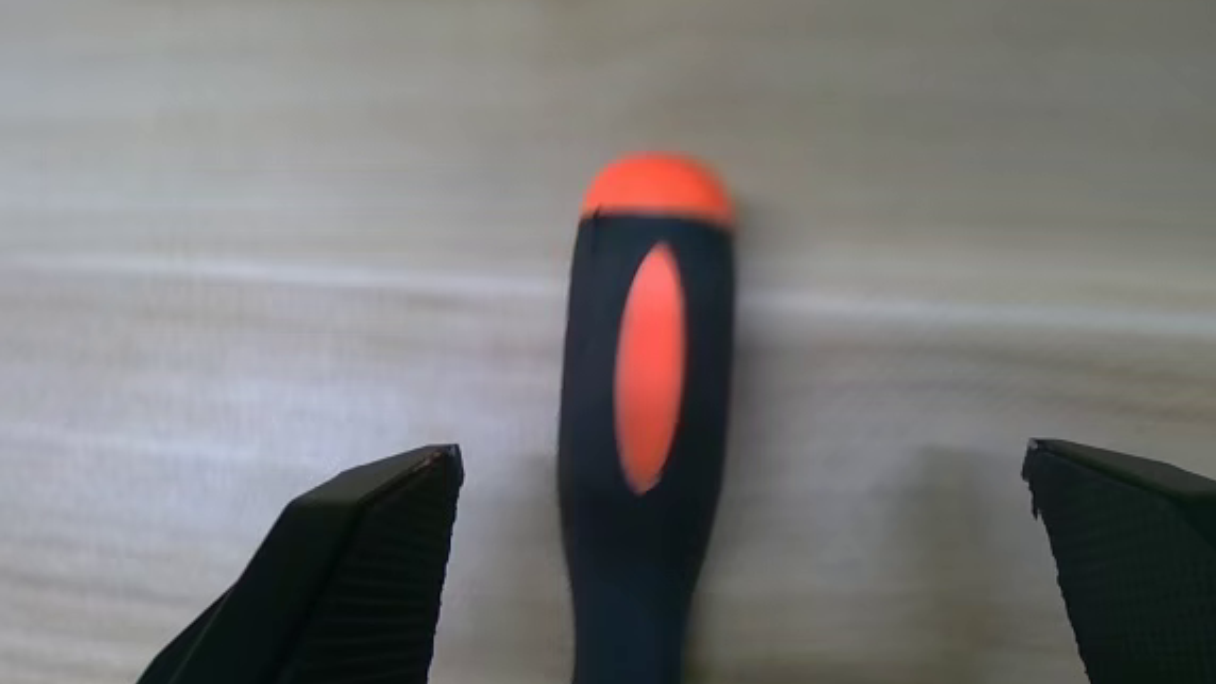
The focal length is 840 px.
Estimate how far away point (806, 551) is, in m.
0.13
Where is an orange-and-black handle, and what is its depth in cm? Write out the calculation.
Position in the image: (649, 313)
Endpoints: (559, 464), (720, 476)
Apparent span = √((720 - 559)² + (476 - 464)²) = 161 px
Real span ≈ 2.4 cm
Distance from the camera = focal length × real span / apparent span = 840 × 2.4 / 161 = 12.5 cm
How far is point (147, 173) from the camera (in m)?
0.15
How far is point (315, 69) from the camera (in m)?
0.15
